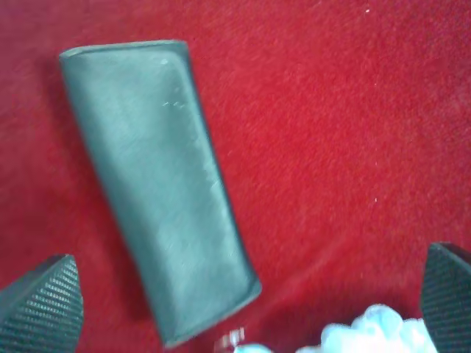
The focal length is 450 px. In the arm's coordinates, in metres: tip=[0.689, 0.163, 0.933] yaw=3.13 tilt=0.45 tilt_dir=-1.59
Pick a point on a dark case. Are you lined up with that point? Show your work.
Dark case: pixel (133, 95)
Spot straight below the gripper: (242, 229)
Offset right in the picture: about -0.058 m
Offset up in the picture: about 0.080 m
Picture right, in the arm's axes = (cos(yaw), sin(yaw)) = (cos(3.13), sin(3.13)) = (-1.000, 0.012)
Picture up, in the arm's axes = (-sin(yaw), cos(yaw)) = (-0.012, -1.000)
Move = offset right * picture right + offset up * picture up = -0.058 * (-1.000, 0.012) + 0.080 * (-0.012, -1.000) = (0.057, -0.081) m
Goal = tip + move = (0.689, 0.163) + (0.057, -0.081) = (0.746, 0.082) m
Length of the move = sqrt(0.057^2 + (-0.081)^2) = 0.099 m
Lined up (within 0.02 m)? 0.099 >= 0.02, so no
